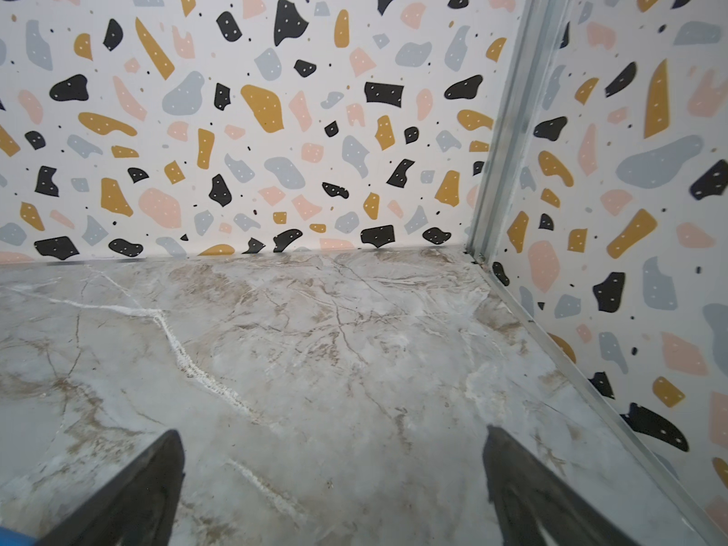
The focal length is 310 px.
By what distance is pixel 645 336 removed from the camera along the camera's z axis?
12.26 inches

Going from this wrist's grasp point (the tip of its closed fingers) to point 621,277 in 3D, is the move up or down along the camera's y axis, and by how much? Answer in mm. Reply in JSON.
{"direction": "up", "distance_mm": 46}

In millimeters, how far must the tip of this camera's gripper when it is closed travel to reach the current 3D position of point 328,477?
143

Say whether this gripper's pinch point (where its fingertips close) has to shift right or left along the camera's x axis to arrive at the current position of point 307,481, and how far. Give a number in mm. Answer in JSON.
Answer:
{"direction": "left", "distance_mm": 31}

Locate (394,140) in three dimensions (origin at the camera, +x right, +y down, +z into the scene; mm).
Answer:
(40, -173, 432)

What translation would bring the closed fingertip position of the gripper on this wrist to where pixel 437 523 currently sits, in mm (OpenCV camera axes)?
(54, 96, 102)

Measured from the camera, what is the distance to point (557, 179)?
0.393 m

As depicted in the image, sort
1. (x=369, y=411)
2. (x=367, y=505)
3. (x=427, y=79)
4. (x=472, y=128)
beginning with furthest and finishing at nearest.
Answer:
1. (x=472, y=128)
2. (x=427, y=79)
3. (x=369, y=411)
4. (x=367, y=505)

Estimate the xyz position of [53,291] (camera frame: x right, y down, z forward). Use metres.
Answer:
(-0.390, 0.021, 0.345)

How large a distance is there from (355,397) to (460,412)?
0.285 feet

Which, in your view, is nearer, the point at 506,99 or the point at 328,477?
the point at 328,477

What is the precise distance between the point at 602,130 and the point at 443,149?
17.4 centimetres

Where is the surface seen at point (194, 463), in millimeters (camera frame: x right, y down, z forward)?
(-122, 127, 209)

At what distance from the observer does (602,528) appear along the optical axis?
6.5cm

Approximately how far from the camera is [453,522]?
0.199m

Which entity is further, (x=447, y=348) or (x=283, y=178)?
(x=283, y=178)

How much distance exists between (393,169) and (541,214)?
200 millimetres

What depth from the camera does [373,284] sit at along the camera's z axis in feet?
1.307

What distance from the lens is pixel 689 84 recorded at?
0.900 feet

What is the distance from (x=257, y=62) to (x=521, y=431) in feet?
1.473

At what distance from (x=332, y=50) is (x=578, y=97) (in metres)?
0.285

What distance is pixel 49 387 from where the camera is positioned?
244 millimetres

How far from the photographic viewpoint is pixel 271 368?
0.281m

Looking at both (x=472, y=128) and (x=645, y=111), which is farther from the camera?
(x=472, y=128)

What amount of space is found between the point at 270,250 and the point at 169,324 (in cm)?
19.6

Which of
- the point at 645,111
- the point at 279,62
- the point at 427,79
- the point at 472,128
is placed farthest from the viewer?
the point at 472,128

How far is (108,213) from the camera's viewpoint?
0.410 meters
